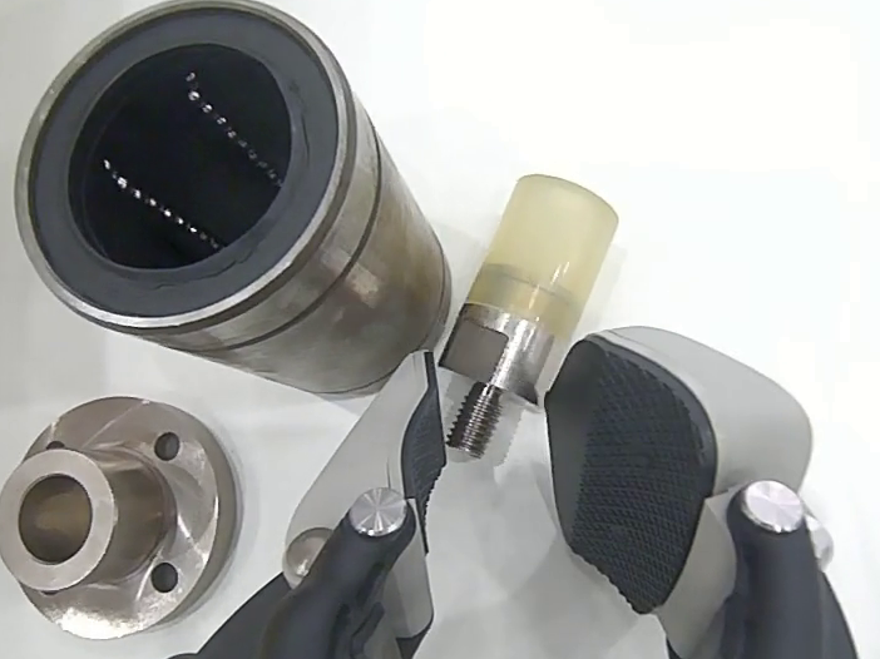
**I'm about to grab the flange at pixel (119,508). How wide is it?**
4.8 cm

**Find the depth of the flange at pixel (119,508).**
12.3 cm

